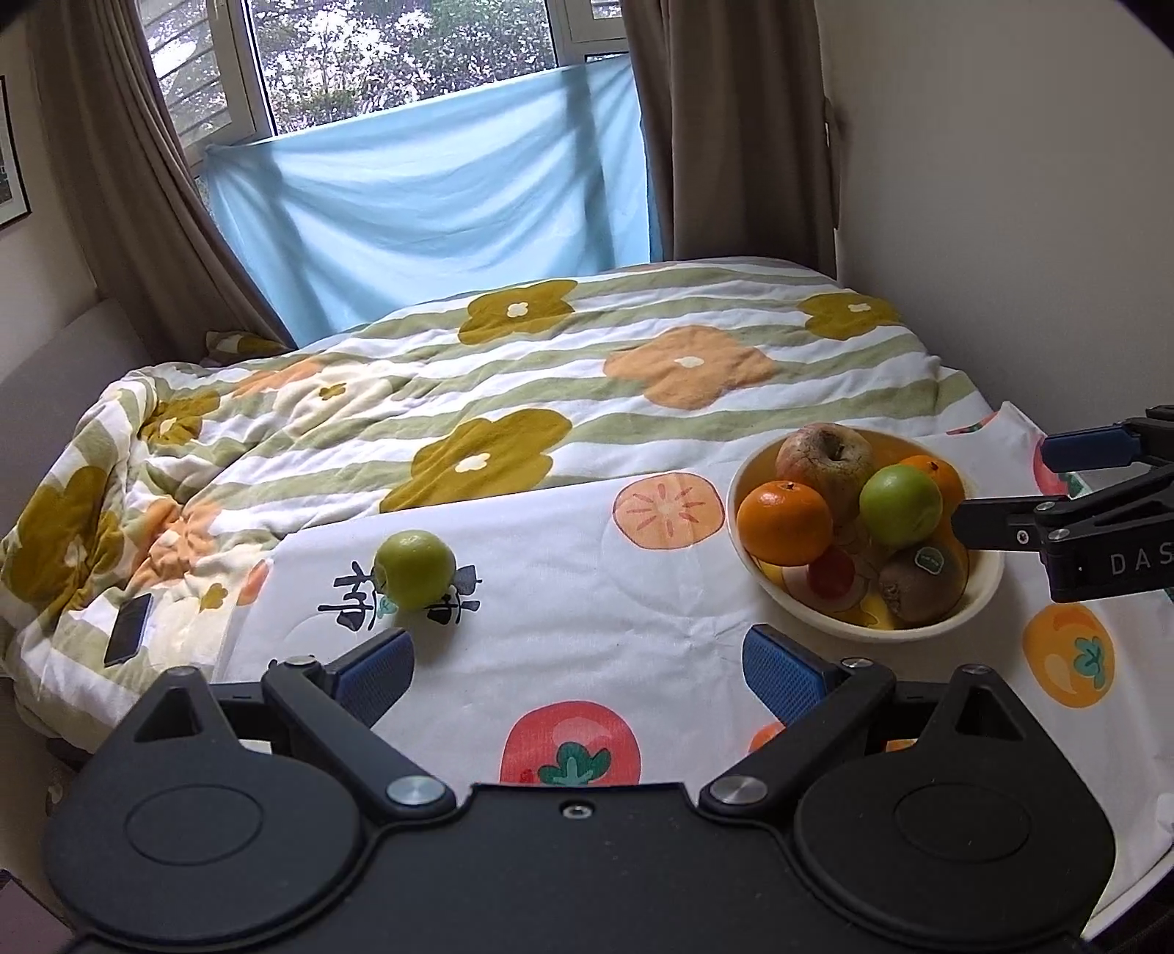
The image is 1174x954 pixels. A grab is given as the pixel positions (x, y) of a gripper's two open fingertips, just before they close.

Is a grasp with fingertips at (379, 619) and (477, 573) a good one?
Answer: No

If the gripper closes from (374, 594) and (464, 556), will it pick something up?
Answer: Yes

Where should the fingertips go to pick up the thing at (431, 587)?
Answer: [[367, 603], [473, 553]]

